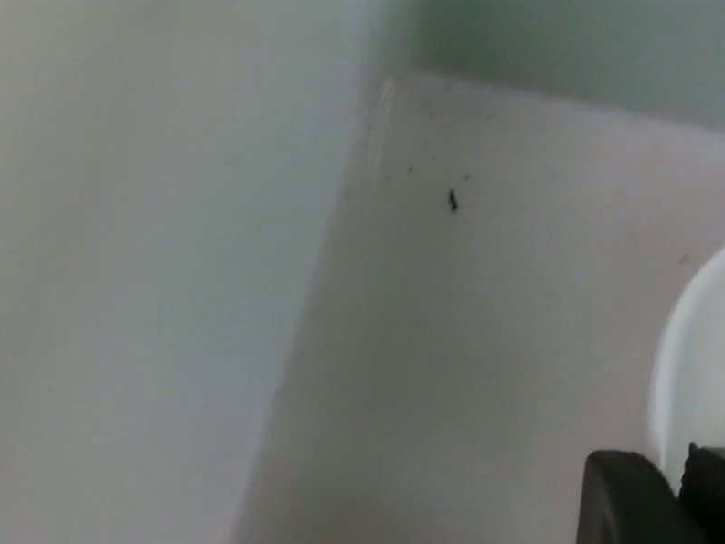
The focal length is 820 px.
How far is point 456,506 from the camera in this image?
170mm

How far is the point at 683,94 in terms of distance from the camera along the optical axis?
0.190 meters

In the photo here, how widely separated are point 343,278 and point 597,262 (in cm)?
5.8

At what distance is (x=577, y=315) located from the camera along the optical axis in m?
0.186

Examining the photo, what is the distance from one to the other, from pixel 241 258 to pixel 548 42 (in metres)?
0.084

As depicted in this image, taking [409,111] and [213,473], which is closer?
[213,473]

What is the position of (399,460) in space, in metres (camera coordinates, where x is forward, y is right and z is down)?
(0.173, 0.008, 0.040)

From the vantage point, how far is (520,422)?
0.579 feet

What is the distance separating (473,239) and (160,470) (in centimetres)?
8.7

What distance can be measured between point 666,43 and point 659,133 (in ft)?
0.086

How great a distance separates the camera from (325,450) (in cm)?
17.4

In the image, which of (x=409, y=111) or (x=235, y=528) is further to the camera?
(x=409, y=111)

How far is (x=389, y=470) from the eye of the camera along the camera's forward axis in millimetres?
173

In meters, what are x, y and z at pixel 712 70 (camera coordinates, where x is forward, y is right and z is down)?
(0.182, 0.076, -0.043)

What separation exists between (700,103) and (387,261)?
80 mm

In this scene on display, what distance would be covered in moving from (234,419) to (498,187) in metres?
0.082

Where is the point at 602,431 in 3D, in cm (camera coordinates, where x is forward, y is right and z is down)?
(17.6, 5.1, 3.4)

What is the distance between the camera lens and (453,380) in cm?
18.0

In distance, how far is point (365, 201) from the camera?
0.197 m

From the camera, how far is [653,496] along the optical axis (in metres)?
0.102
